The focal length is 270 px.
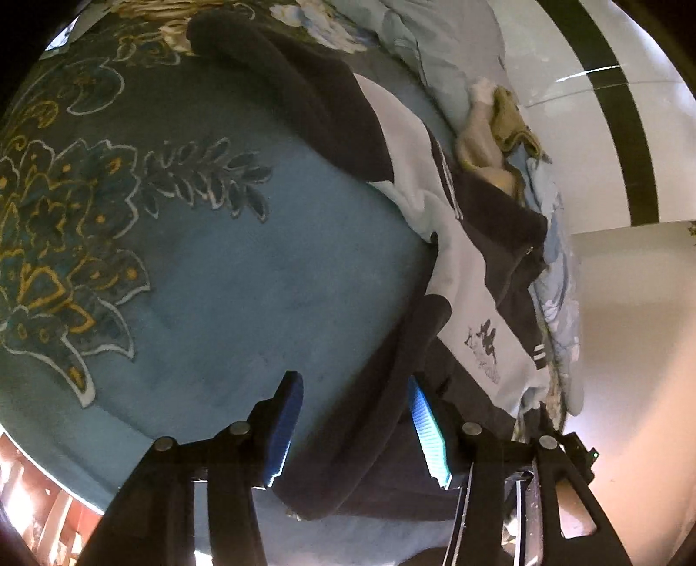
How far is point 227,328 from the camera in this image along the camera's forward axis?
6.19 inches

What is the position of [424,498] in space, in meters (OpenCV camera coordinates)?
(0.080, 0.208, 0.214)

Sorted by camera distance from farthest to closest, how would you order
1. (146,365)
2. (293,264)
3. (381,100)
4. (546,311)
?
(546,311)
(381,100)
(293,264)
(146,365)

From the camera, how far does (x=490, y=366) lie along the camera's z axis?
31.6cm

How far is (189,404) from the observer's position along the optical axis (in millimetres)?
135

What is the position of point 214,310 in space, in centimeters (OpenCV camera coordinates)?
(-8.5, 0.6, 15.3)

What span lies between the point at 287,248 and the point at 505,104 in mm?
502

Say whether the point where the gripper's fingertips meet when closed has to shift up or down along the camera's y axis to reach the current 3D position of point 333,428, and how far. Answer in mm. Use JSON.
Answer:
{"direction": "down", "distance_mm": 67}

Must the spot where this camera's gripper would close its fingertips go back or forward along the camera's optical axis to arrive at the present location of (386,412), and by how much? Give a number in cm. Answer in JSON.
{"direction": "forward", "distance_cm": 5.9}

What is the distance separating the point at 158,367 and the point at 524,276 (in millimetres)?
511

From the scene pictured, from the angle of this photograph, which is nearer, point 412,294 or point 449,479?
point 449,479

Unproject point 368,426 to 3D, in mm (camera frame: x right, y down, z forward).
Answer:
(15, 96, 188)

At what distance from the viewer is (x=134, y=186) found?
0.393 feet

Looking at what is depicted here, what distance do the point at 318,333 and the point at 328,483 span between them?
0.375 feet

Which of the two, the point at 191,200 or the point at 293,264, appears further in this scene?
the point at 293,264

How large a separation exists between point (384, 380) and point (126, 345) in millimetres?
200

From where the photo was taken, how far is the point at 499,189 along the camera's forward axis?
1.069ft

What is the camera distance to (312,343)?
0.636 ft

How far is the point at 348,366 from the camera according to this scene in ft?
0.692

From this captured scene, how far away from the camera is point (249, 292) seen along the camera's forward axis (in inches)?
6.64

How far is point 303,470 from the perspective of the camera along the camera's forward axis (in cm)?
17.1

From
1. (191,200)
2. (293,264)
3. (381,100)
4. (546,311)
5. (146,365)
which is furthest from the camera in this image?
(546,311)

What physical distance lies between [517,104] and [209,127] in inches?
23.43

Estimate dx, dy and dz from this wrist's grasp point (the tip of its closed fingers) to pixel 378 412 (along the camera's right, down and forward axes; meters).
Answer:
(0.023, 0.052, 0.061)

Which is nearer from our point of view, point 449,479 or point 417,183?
point 449,479

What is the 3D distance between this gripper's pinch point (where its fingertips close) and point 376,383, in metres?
0.103

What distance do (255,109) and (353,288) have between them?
7.18 inches
